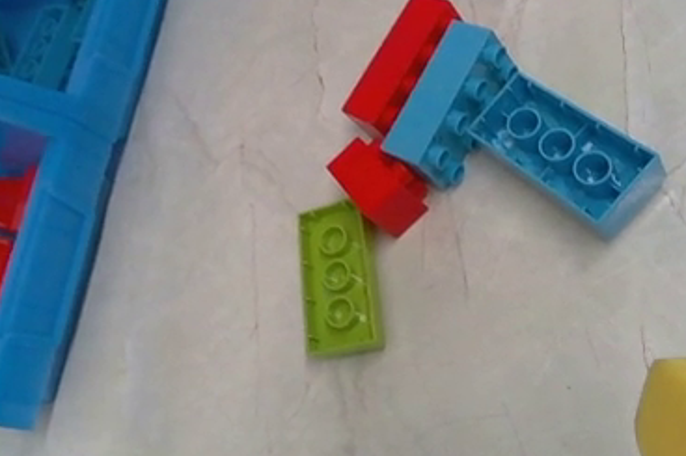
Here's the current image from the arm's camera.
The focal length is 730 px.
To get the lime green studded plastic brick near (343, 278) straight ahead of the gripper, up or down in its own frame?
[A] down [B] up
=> A
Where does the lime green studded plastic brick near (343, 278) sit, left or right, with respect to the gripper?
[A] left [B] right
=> B
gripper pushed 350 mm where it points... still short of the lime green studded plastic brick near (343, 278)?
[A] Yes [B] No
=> B
